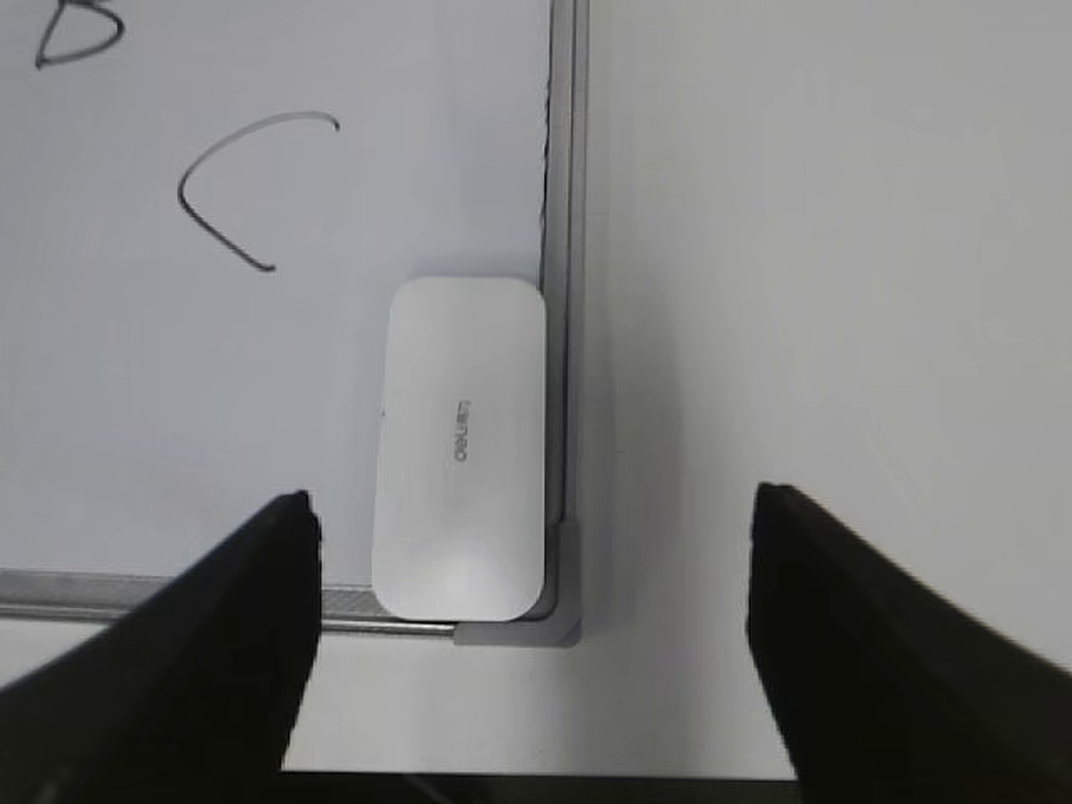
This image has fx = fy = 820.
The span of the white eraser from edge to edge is 61 millimetres.
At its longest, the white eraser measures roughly 133 millimetres.
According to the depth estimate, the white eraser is 305 millimetres from the camera.
